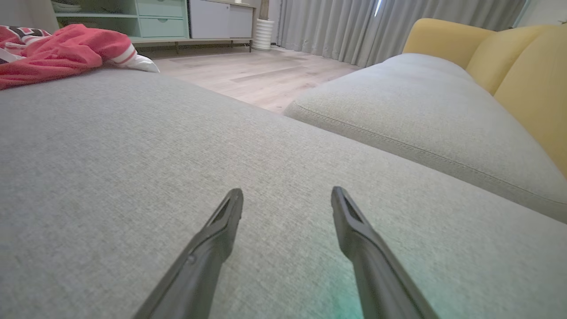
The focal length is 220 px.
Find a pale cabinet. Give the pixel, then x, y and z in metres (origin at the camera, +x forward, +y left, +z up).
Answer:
(155, 17), at (1.726, 1.051, 1.303)

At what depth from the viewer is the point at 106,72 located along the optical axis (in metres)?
0.316

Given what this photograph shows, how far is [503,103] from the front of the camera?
0.870 meters

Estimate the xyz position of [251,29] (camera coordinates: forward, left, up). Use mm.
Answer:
(2638, 398, 1806)

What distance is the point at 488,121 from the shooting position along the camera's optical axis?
464 mm

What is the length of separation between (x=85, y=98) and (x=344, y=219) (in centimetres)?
29.4

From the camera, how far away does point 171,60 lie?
1.931 metres

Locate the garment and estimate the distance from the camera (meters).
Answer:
(57, 52), 0.274 meters

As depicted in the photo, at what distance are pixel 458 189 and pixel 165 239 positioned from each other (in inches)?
9.40

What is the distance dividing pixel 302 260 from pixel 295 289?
0.048 ft

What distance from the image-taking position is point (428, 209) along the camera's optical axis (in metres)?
0.159

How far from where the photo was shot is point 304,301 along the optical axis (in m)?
0.093

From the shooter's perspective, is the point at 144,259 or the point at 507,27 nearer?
the point at 144,259

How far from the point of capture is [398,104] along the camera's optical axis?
45.3cm

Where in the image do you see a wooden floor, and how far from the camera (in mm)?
[248, 75], 1895 mm

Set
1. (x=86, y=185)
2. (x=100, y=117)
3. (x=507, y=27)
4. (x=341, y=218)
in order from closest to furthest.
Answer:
(x=341, y=218) < (x=86, y=185) < (x=100, y=117) < (x=507, y=27)

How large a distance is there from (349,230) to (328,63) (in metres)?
3.280

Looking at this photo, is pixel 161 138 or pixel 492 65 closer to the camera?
pixel 161 138

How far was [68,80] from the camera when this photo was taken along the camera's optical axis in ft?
0.881

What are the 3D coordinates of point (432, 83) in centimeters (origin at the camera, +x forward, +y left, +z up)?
(68.3, -47.4, 30.1)
